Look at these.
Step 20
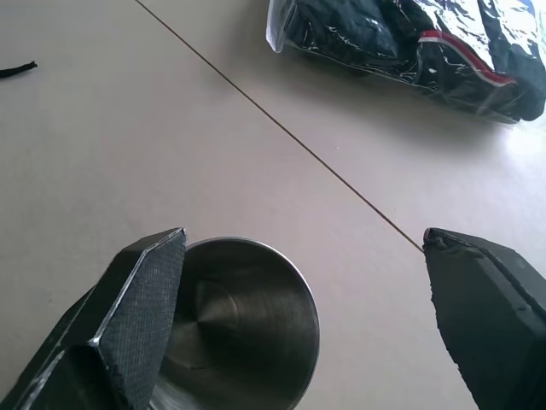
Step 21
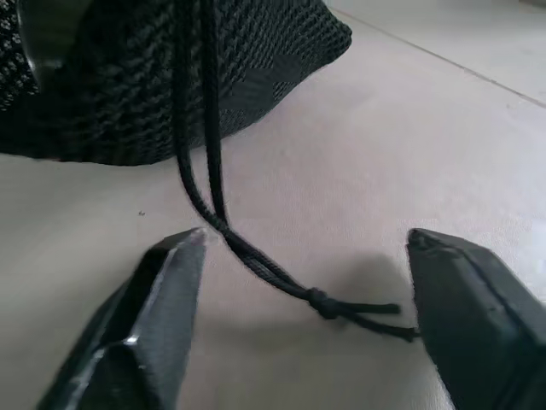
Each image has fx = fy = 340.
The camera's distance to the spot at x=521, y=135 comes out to 155 mm.
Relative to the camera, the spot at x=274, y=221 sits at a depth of 117 mm.
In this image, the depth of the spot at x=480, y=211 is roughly 122 mm.
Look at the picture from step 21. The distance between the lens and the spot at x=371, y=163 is 141 mm.
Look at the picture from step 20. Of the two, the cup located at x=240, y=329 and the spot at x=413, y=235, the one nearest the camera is the cup located at x=240, y=329.
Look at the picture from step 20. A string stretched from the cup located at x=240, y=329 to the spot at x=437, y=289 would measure 95 mm.
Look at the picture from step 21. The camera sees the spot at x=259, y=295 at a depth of 100 mm.
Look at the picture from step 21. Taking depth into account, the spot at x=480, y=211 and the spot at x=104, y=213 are 138 mm apart.
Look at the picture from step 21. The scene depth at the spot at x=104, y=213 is 122 mm.
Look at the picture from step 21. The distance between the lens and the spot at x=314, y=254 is 108 mm.
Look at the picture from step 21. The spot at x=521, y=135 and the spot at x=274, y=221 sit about 128 mm from each other.
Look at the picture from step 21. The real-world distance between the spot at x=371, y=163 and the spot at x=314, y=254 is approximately 55 mm.
